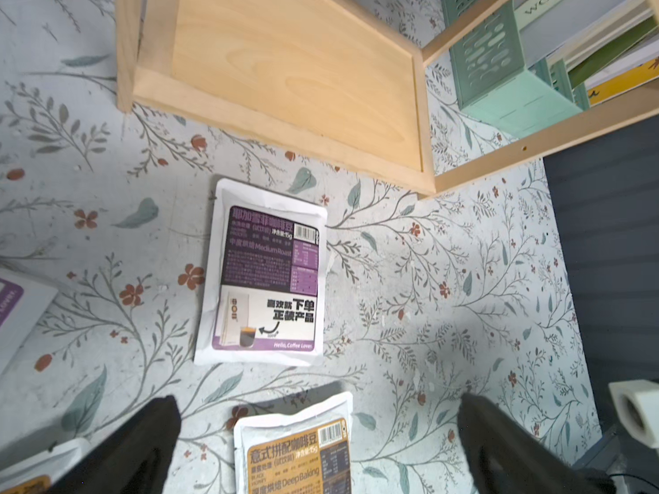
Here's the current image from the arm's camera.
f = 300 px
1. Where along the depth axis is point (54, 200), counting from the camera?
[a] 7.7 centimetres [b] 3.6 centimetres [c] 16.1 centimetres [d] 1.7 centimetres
c
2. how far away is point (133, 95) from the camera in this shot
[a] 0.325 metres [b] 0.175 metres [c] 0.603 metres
b
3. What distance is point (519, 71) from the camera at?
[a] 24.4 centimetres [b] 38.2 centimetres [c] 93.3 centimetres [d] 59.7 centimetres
b
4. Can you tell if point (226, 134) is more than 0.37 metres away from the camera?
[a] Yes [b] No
b
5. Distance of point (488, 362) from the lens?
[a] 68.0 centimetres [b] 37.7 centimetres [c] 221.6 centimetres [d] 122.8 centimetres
b
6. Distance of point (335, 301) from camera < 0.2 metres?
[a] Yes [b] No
b
